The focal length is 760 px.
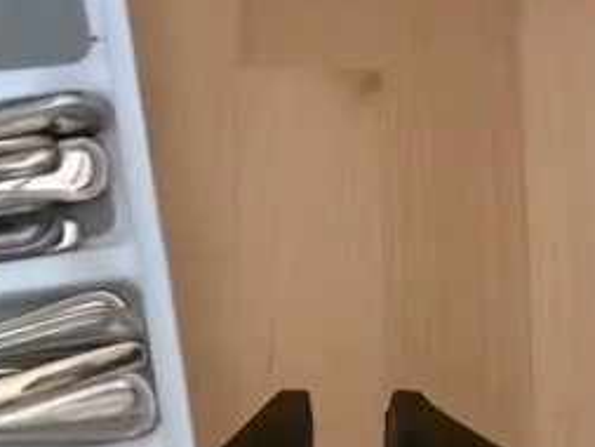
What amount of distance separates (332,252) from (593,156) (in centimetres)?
9.2

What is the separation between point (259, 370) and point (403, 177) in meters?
0.078

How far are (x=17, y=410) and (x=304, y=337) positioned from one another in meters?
0.091

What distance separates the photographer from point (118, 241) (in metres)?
0.232

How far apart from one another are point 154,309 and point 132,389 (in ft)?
0.108

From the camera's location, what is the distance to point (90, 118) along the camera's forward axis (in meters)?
0.241

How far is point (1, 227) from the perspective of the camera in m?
0.236

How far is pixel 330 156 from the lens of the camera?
25.5cm

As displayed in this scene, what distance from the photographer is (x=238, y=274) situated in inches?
9.66

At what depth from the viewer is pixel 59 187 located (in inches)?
9.42

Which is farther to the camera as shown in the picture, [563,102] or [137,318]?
[563,102]

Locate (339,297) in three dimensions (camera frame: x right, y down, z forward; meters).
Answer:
(0.013, 0.024, 0.245)

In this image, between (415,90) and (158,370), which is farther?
(415,90)

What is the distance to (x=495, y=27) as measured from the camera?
26.7cm

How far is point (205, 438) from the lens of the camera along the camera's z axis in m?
0.233

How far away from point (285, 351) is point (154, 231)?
2.58 inches

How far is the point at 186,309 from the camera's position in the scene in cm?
24.2

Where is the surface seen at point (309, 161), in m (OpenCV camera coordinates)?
(0.003, -0.020, 0.255)

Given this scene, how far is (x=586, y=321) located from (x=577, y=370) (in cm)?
1.6

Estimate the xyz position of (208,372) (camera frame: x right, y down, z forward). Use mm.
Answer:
(-29, 48, 238)

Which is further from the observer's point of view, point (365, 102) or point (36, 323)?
point (365, 102)
